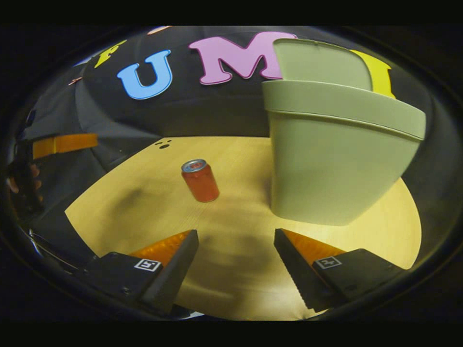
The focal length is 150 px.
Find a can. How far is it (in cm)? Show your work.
Position in the image: (197, 176)
Edges: (187, 185), (213, 176)
Span in the image = sqrt((213 - 187)^2 + (185 - 176)^2) = 28 px
True span ≈ 6.3 cm
Distance from the camera = focal length * true span / span in the image = 150 * 6.3 / 28 = 33.8 cm
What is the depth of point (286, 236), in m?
0.127
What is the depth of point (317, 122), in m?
0.128
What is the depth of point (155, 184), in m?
0.483
